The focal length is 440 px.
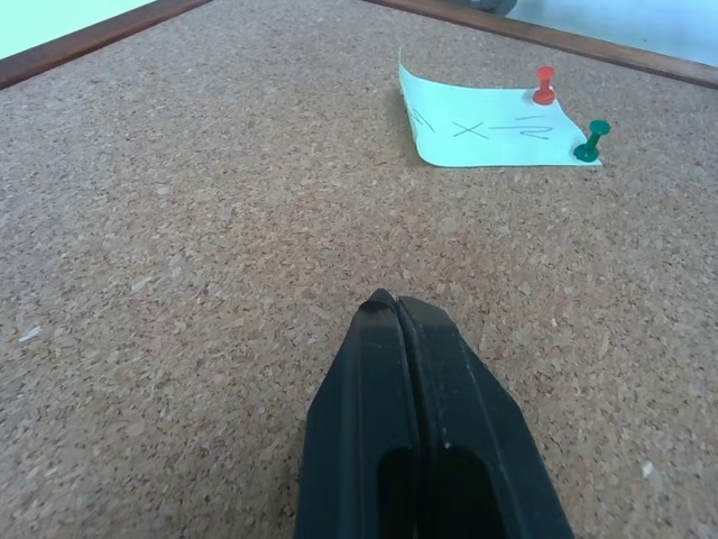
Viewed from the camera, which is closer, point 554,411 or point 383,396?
point 383,396

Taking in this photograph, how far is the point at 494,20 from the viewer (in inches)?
8.85

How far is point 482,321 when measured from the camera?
10.8 cm

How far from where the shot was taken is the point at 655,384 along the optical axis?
9.9 centimetres

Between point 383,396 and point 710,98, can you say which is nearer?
point 383,396

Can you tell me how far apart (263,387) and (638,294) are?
98mm

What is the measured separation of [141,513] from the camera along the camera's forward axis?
78 millimetres

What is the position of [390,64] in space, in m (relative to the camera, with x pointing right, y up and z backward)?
(0.014, 0.091, -0.193)

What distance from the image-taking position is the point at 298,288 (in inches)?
4.40

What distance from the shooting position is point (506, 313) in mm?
109

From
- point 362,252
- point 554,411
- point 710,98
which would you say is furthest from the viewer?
point 710,98

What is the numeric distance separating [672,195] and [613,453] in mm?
96

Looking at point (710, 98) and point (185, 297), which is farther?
point (710, 98)

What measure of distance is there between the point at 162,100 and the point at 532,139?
138 millimetres

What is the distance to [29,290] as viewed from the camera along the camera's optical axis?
10.8cm

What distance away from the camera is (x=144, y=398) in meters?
0.092

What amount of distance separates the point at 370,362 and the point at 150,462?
4.8 centimetres

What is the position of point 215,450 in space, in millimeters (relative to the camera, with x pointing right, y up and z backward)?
(-28, -34, -85)

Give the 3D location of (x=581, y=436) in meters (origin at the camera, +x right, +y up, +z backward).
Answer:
(0.046, -0.034, -0.090)

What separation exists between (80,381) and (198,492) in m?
0.037

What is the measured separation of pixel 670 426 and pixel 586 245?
5.2 centimetres

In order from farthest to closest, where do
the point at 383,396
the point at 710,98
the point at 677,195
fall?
the point at 710,98 > the point at 677,195 > the point at 383,396

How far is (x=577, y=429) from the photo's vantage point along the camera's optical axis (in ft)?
0.299
